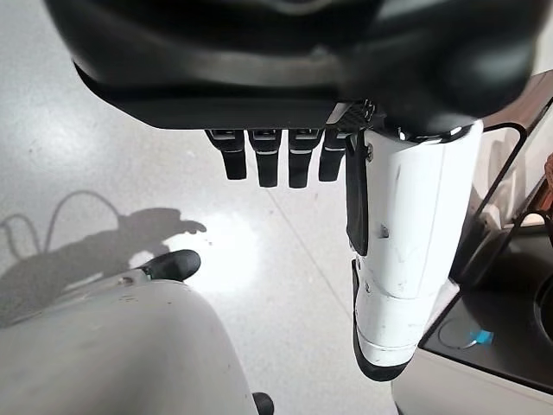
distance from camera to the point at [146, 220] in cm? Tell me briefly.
I'd say 52.1 cm.
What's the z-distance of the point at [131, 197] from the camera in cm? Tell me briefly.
I'd estimate 51.3 cm.
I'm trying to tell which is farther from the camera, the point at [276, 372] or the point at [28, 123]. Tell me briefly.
The point at [276, 372] is further away.
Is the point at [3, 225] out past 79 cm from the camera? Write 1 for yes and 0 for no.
0
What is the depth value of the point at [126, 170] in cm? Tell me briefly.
Roughly 51.0 cm from the viewpoint.
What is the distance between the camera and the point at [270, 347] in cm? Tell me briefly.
Its depth is about 59.7 cm.
